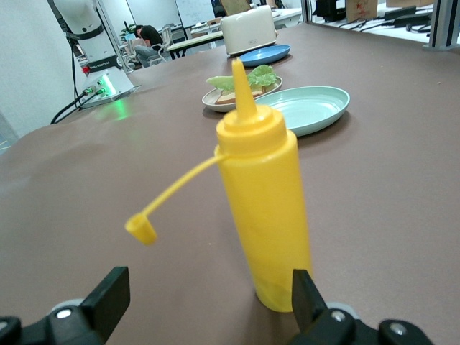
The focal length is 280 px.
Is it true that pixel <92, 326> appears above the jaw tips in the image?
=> no
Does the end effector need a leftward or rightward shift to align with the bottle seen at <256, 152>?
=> right
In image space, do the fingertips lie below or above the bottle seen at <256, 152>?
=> below
